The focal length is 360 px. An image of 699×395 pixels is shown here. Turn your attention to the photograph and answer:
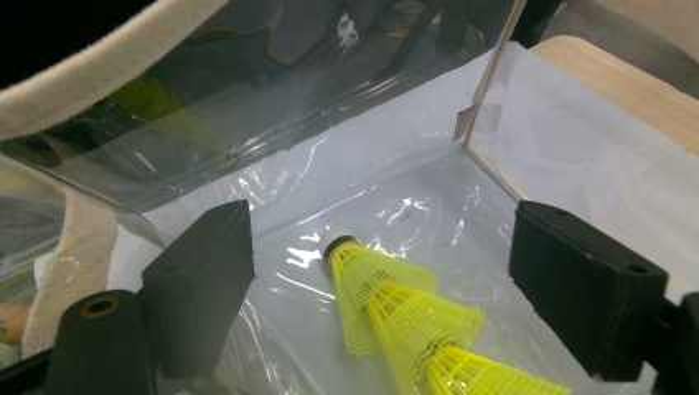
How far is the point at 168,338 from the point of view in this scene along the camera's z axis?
0.210 feet

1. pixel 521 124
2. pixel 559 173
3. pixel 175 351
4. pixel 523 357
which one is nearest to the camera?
pixel 175 351

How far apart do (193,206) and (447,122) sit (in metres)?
0.24

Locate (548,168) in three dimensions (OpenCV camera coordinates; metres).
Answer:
(0.165, -0.024, 0.296)

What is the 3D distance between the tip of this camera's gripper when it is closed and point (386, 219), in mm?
167

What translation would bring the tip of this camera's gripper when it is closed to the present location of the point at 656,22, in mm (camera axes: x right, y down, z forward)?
(120, -80, 37)

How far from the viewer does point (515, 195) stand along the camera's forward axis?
0.919 feet

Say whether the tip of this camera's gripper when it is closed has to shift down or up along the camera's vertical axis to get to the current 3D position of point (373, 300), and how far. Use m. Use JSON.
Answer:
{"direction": "down", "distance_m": 0.054}

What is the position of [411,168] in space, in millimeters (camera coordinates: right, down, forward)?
(53, -24, 304)

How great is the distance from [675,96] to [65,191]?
500mm

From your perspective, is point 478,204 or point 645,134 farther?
point 645,134

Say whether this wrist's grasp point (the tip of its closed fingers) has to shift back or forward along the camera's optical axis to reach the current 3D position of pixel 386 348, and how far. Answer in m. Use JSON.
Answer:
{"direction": "forward", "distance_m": 0.094}

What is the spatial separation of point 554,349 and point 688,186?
0.596 ft

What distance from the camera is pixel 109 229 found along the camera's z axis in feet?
0.38

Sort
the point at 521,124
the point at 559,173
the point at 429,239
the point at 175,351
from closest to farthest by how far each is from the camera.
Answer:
1. the point at 175,351
2. the point at 429,239
3. the point at 559,173
4. the point at 521,124

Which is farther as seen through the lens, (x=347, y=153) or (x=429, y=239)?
(x=347, y=153)

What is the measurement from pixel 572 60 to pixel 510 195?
24.0 cm

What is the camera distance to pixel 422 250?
261mm

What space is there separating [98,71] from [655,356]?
0.398 ft

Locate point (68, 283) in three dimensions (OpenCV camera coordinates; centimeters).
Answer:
(-7.8, 2.4, 9.9)

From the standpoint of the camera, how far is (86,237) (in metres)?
0.11

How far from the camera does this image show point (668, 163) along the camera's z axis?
11.44 inches

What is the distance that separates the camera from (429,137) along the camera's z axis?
0.32 metres

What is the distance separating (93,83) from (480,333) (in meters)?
0.23

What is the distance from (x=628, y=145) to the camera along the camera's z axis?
30.4 cm

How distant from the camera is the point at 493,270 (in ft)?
0.82

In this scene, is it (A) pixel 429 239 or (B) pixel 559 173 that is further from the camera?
(B) pixel 559 173
